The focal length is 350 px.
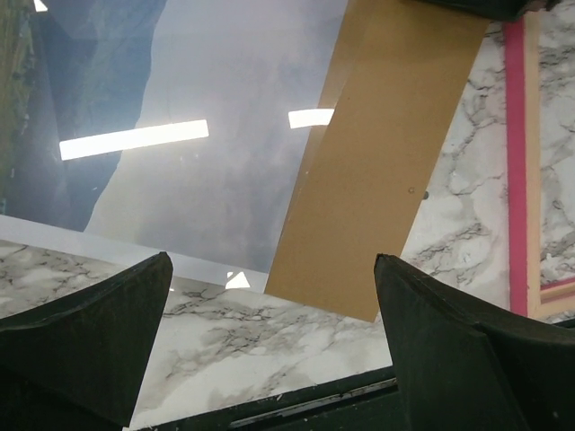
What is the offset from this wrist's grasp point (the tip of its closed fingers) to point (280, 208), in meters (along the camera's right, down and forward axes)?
(0.000, -0.027, 0.117)

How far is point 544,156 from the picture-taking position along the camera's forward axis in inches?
12.63

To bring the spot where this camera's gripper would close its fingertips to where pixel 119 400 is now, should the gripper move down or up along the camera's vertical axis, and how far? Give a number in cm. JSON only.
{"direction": "down", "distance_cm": 3.4}

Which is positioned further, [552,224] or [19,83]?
[552,224]

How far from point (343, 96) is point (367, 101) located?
1.9 centimetres

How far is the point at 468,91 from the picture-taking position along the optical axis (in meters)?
0.292

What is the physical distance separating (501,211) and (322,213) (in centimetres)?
17.4

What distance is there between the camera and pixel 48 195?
0.752 ft

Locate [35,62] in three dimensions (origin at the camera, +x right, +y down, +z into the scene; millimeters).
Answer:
(-158, -98, 216)

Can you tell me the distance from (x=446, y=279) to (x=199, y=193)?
0.747 feet

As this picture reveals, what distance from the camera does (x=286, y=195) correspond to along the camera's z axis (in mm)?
265

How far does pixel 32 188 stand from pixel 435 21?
1.033ft

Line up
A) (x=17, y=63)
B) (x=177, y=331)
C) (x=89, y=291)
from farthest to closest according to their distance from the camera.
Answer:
(x=177, y=331) → (x=17, y=63) → (x=89, y=291)

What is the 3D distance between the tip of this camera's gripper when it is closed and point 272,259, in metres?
0.122

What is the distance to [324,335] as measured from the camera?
296mm

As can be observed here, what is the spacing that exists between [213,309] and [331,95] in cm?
18.5

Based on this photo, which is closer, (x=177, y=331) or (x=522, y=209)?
(x=177, y=331)

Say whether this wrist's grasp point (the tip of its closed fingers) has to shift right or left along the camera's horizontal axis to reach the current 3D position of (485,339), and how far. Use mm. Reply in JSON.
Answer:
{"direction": "right", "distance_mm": 44}

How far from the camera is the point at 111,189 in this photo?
23.7 centimetres

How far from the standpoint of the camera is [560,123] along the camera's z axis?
31.9cm

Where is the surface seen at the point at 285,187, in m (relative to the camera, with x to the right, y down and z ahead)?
(-0.003, -0.024, 0.264)

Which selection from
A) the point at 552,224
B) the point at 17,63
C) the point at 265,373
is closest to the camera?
the point at 17,63

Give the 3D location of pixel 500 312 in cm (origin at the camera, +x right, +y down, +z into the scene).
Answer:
(5.2, 2.3, 8.5)

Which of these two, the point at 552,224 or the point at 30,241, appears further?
the point at 552,224

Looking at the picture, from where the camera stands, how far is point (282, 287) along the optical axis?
27.6 cm

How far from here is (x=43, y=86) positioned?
219 mm

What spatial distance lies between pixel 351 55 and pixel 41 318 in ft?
0.833
